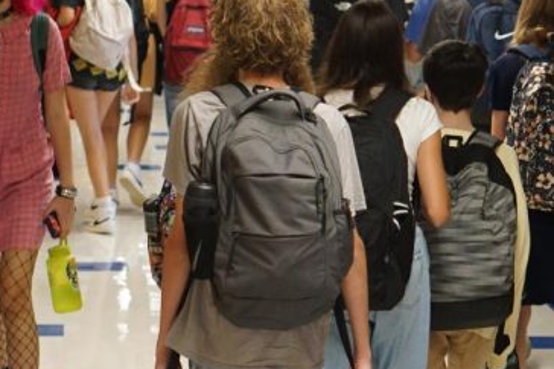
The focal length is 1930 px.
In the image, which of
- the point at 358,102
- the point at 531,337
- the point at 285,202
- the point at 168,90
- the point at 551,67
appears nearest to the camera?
the point at 285,202

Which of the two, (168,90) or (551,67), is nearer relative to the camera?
(551,67)

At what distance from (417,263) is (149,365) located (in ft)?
9.02

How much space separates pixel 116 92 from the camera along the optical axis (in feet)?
32.7

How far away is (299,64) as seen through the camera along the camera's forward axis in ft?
13.6

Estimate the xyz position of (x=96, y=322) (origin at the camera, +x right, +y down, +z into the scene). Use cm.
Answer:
(-73, 56, 788)

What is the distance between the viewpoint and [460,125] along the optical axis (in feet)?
16.2

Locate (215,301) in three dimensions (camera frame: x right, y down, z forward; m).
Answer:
(-0.13, 0.24, 3.92)

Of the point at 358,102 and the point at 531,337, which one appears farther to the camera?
the point at 531,337

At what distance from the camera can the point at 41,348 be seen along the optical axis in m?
7.48

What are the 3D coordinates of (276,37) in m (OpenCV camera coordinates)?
(0.00, -0.31, 4.07)

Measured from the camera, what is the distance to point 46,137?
5592 millimetres

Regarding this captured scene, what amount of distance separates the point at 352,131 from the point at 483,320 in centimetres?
73

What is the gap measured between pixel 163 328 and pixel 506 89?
7.58 ft

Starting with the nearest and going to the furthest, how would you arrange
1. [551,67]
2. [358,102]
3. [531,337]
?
[358,102] < [551,67] < [531,337]

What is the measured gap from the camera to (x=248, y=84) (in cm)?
410

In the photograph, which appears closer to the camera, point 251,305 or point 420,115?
point 251,305

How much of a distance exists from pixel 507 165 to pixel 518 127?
890 mm

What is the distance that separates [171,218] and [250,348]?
1.15 feet

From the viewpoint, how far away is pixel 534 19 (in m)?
5.79

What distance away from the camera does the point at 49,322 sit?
25.9 feet

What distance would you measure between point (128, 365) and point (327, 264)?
3381 mm

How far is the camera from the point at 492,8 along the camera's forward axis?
23.5ft
